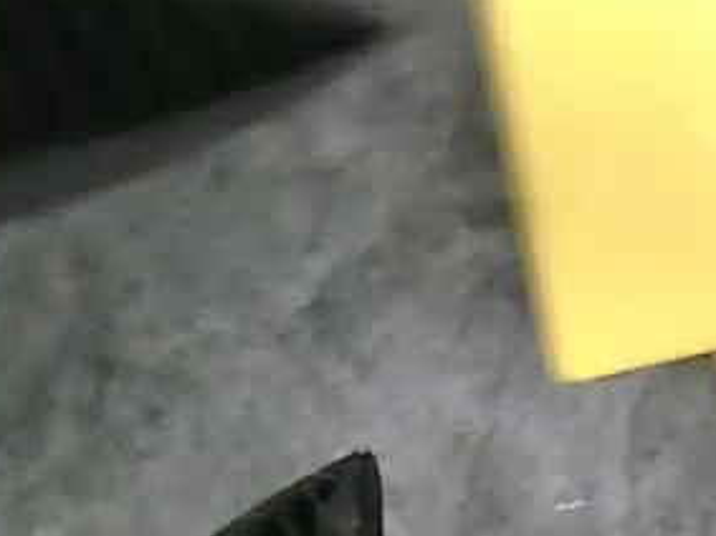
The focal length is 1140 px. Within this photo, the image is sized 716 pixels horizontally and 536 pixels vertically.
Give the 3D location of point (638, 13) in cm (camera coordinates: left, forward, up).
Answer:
(-3.2, 13.0, 2.9)

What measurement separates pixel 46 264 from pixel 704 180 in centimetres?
7.9

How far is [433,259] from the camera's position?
14.4cm

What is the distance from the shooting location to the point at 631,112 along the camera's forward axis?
12.9cm

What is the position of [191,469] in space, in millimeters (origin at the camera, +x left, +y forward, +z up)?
(20, 142, -25)

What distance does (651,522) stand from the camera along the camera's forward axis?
0.144m

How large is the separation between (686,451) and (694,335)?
0.073ft

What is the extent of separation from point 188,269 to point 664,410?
63 mm

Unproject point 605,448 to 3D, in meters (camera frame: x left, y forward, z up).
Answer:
(-0.032, 0.144, -0.023)

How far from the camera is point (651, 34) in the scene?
0.130 metres

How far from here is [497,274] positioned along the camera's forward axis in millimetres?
144

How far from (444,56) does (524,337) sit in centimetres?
3.7

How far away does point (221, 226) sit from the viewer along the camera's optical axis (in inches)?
5.61

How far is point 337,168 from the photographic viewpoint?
0.470 feet

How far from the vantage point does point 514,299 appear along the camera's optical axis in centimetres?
14.4

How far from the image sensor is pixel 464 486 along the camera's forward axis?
0.470 ft

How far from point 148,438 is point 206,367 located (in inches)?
0.43
